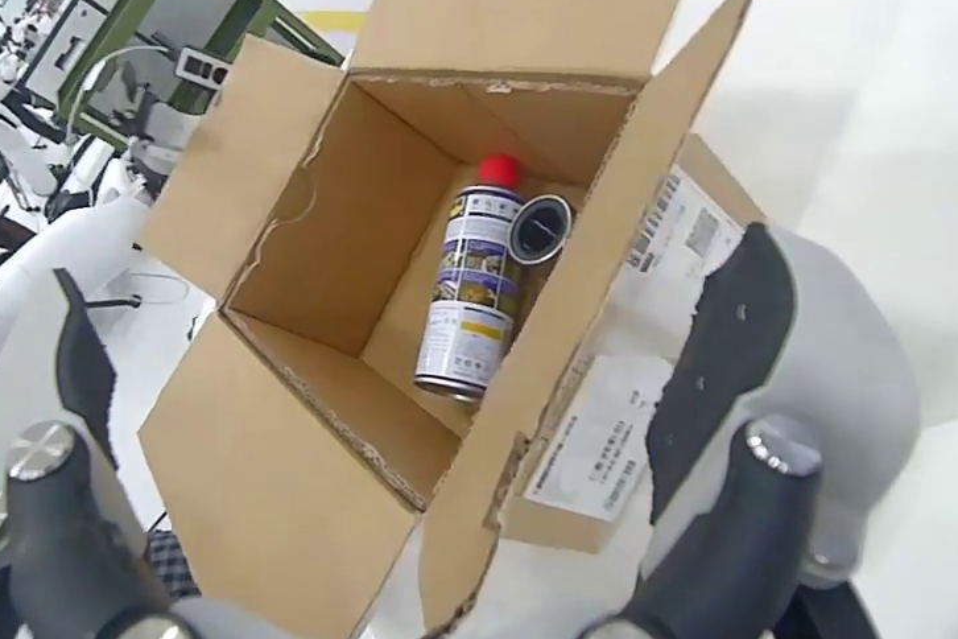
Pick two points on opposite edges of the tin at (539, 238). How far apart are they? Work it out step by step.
True span ≈ 5.1 cm
Endpoints: (535, 265), (547, 195)
Span in pixels = √((547 − 535)² + (265 − 195)²) = 71 px
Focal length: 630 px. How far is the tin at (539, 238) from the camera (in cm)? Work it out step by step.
Depth = focal length × true span ÷ span in pixels = 630 × 5.1 ÷ 71 = 45.3 cm
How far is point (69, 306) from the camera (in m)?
0.103
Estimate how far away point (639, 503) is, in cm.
38.0
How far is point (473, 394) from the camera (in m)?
0.456
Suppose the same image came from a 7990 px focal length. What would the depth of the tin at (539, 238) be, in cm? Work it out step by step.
Depth = focal length × true span ÷ span in pixels = 7990 × 5.1 ÷ 71 = 573.9 cm
